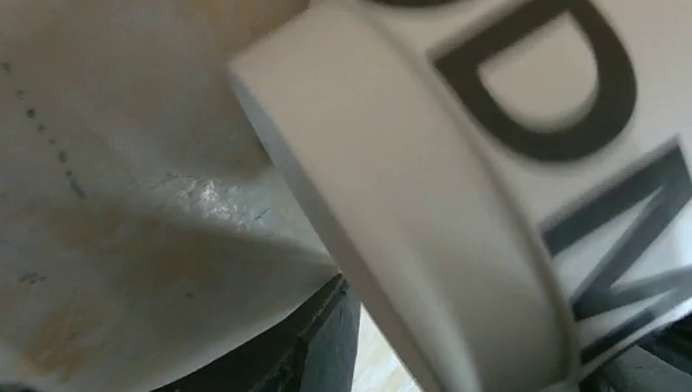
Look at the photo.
**the depth at the point at x=633, y=40? Report lengths in mm. Number only.**
62

**how far between the point at x=633, y=40 and the point at x=314, y=41
Report lengths in mm. Number only.**
38

**Which one is more in the foreground, the point at x=209, y=347 or the point at x=646, y=303?**
point at x=646, y=303

**Please determine whether the point at x=126, y=273 is closer to the camera than the point at x=643, y=277. True or false?**
False

**What distance separates the point at x=643, y=277 from the point at x=126, y=273? Report lengths in mm. Number only.**
80

**In this picture, how far from the camera is the point at x=560, y=1? Report lengths in mm. Number only.**
64

